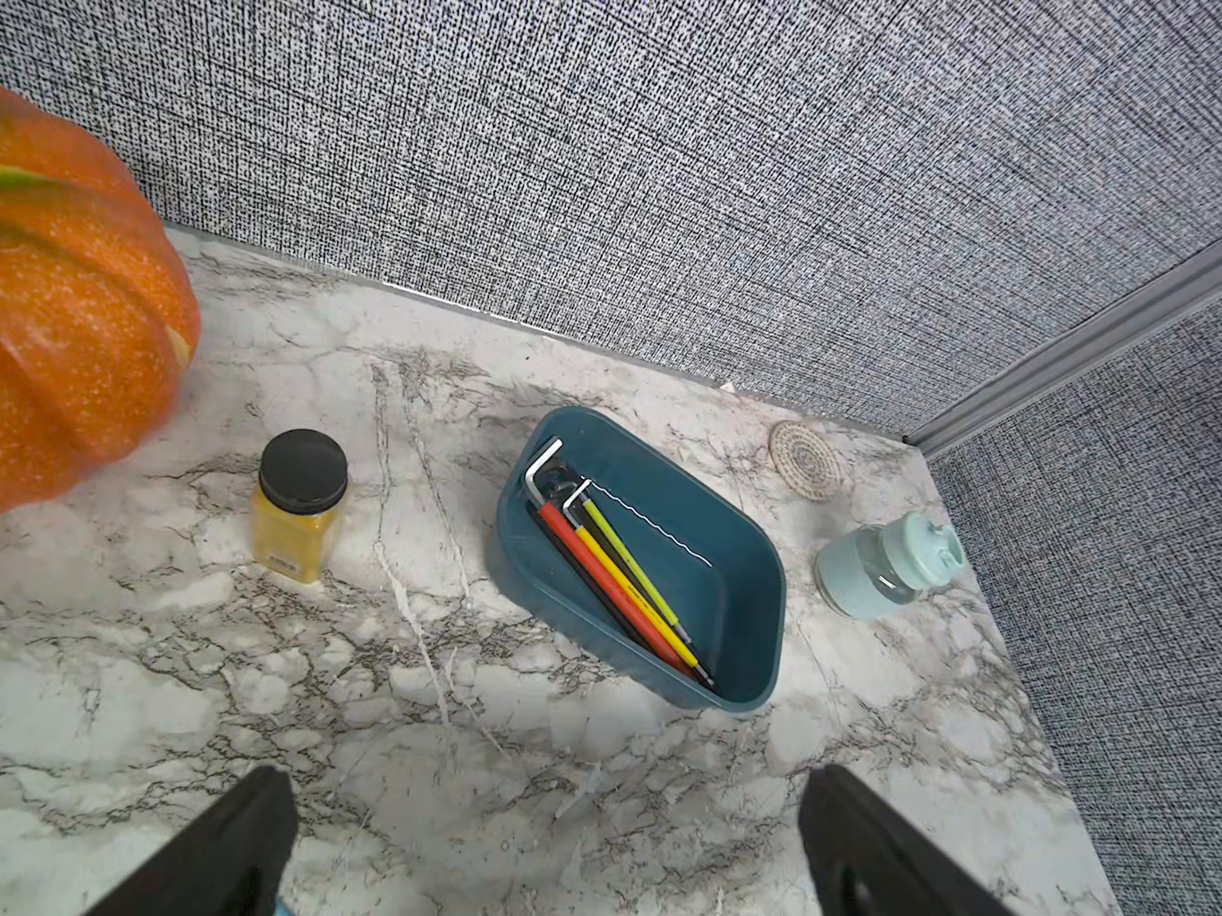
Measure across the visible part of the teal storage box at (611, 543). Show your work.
Actual span ≈ 24.6 cm
Edge pixels: (510, 476), (779, 655)
Span in the image = √((779 − 510)² + (655 − 476)²) = 323 px
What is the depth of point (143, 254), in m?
0.274
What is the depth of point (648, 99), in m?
0.413
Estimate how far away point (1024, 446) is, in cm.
70.2
